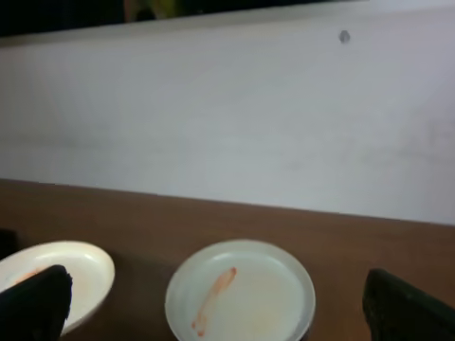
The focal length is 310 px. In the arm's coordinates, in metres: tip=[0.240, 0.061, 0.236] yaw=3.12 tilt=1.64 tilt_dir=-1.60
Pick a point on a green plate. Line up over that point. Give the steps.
Green plate: at (240, 290)
Spot straight below the gripper: below the image
Gap right in the image ≈ 0.018 m
Gap up in the image ≈ 0.262 m
Image right, in the arm's axes = (cos(yaw), sin(yaw)) = (cos(3.12), sin(3.12)) = (-1.000, 0.022)
Image up, in the arm's axes = (-sin(yaw), cos(yaw)) = (-0.022, -1.000)
Move = gap right * image right + gap up * image up = 0.018 * (-1.000, 0.022) + 0.262 * (-0.022, -1.000) = (-0.024, -0.262) m
Target = tip + move = (0.240, 0.061) + (-0.024, -0.262) = (0.216, -0.201) m
Length of the move = sqrt((-0.024)^2 + (-0.262)^2) = 0.263 m
Lined up already (within 0.02 m)? 0.263 >= 0.02, so no
